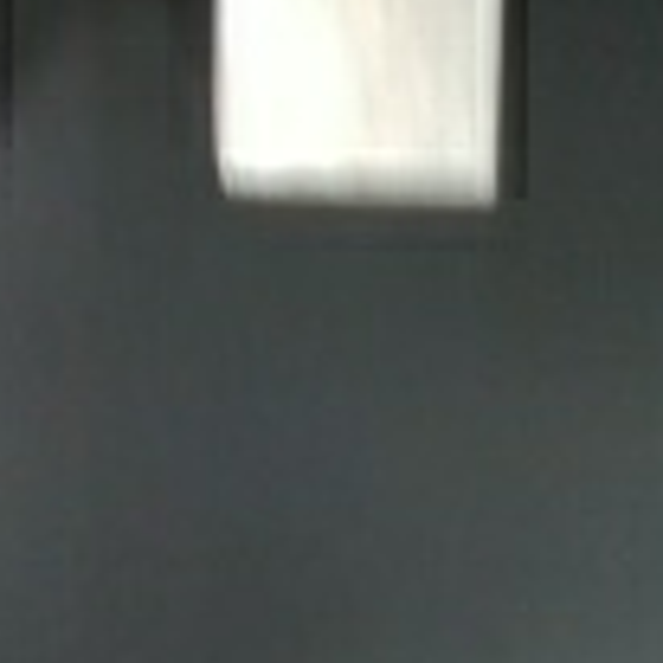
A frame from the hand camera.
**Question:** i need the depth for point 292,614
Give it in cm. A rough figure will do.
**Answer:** approximately 15 cm

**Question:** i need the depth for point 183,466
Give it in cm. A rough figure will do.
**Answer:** approximately 14 cm

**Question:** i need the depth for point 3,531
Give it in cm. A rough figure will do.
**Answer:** approximately 14 cm

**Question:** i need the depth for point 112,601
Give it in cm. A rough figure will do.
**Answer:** approximately 14 cm

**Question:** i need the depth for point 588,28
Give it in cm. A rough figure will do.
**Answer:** approximately 14 cm

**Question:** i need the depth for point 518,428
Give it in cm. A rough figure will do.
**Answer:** approximately 15 cm

